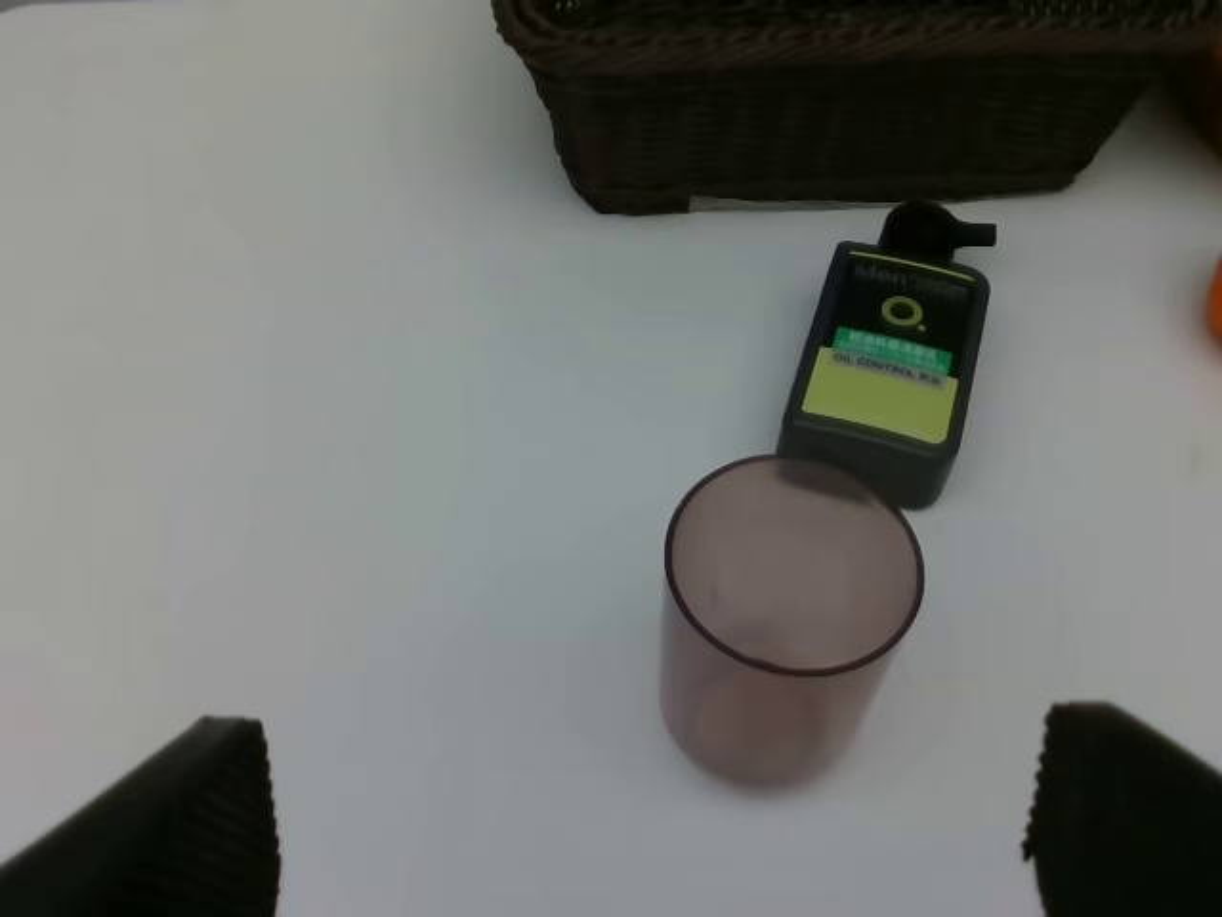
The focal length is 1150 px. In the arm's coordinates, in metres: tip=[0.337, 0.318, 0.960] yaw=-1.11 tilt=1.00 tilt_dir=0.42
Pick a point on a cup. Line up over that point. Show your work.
Cup: pixel (793, 631)
Where the gripper would land: below the image
Gap right in the image ≈ 0.069 m
Gap up in the image ≈ 0.127 m
Image right, in the arm's axes = (cos(yaw), sin(yaw)) = (cos(-1.11), sin(-1.11)) = (0.445, -0.896)
Image up, in the arm's axes = (-sin(yaw), cos(yaw)) = (0.896, 0.445)
Move = gap right × image right + gap up × image up = 0.069 × (0.445, -0.896) + 0.127 × (0.896, 0.445) = (0.144, -0.005) m
Goal = tip + move = (0.337, 0.318) + (0.144, -0.005) = (0.481, 0.313) m
Distance to move = √(0.144² + (-0.005)²) = 0.144 m
Lined up before the move (within 0.02 m)? 0.144 ≥ 0.02, so no
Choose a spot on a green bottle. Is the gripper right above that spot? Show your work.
Green bottle: pixel (883, 362)
Where the gripper would land: below the image
Gap right in the image ≈ 0.110 m
Gap up in the image ≈ 0.232 m
Image right, in the arm's axes = (cos(yaw), sin(yaw)) = (cos(-1.11), sin(-1.11)) = (0.445, -0.896)
Image up, in the arm's axes = (-sin(yaw), cos(yaw)) = (0.896, 0.445)
Move = gap right × image right + gap up × image up = 0.110 × (0.445, -0.896) + 0.232 × (0.896, 0.445) = (0.257, 0.005) m
Goal = tip + move = (0.337, 0.318) + (0.257, 0.005) = (0.594, 0.323) m
Distance to move = √(0.257² + 0.005²) = 0.257 m
Lined up (within 0.02 m)? 0.257 ≥ 0.02, so no
